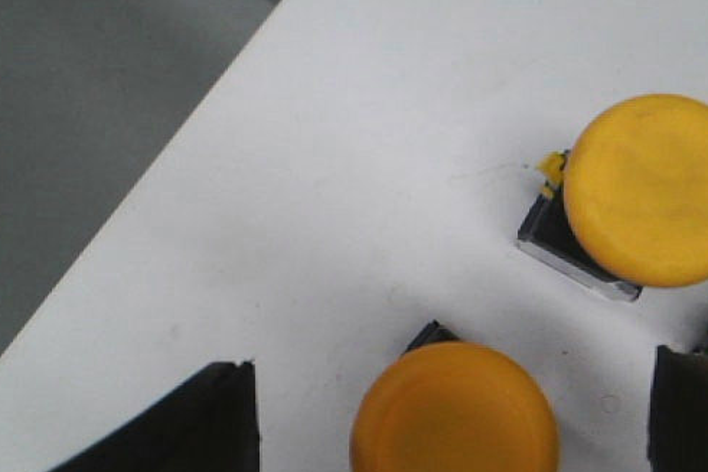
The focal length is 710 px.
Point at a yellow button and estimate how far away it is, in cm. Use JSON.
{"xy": [661, 179], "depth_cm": 13.8}
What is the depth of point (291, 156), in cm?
21.4
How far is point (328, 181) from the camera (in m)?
0.213
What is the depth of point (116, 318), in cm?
20.6
